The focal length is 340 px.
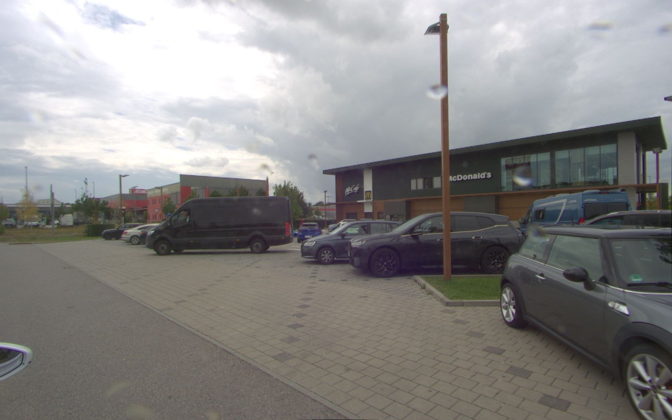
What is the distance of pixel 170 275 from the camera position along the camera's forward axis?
971 centimetres

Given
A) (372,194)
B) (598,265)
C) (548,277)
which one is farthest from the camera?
(372,194)

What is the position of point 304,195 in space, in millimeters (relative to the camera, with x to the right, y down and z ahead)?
(-5380, -3315, 57609)

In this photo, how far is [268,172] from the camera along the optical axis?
31.9 metres

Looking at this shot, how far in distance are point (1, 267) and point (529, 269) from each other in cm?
1530

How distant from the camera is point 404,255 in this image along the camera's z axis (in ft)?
29.5

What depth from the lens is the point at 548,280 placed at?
12.9 feet

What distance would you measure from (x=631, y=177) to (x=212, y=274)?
36.8 meters

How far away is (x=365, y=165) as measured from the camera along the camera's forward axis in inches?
1979

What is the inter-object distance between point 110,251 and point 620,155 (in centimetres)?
4040

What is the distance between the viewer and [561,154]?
35055 millimetres

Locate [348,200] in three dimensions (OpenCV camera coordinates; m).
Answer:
(1.99, -2.49, 55.12)

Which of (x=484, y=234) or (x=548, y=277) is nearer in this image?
(x=548, y=277)

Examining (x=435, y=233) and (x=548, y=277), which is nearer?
(x=548, y=277)

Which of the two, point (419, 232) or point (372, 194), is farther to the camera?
point (372, 194)

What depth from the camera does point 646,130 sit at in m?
30.3

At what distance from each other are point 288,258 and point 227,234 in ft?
12.9

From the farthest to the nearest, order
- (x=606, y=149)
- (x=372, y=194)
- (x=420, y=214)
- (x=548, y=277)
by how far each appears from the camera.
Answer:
(x=372, y=194) > (x=420, y=214) > (x=606, y=149) > (x=548, y=277)

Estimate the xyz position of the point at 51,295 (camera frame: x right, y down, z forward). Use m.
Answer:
(-5.89, 1.56, 7.10)

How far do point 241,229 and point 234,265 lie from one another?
4.46 metres

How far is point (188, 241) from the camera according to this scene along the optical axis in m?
15.9

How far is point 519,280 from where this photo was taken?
4649mm

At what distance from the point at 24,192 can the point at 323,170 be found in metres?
49.0
